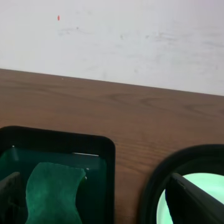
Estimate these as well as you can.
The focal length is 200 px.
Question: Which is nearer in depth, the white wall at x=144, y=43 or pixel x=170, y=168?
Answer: pixel x=170, y=168

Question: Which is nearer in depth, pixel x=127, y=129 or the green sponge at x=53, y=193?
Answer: green sponge at x=53, y=193

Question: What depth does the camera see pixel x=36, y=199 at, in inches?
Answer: 8.9

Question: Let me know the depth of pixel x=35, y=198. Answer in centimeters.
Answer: 22.8

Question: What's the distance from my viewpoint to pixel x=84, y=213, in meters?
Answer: 0.246

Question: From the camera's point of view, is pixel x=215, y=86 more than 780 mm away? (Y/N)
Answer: N

